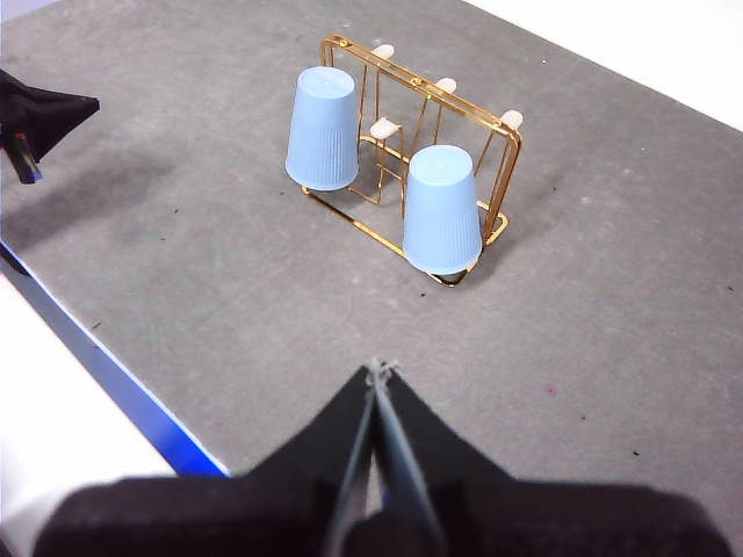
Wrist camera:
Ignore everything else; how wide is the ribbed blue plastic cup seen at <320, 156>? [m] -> 0.07
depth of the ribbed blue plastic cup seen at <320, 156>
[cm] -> 52
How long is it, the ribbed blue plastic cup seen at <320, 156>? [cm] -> 12
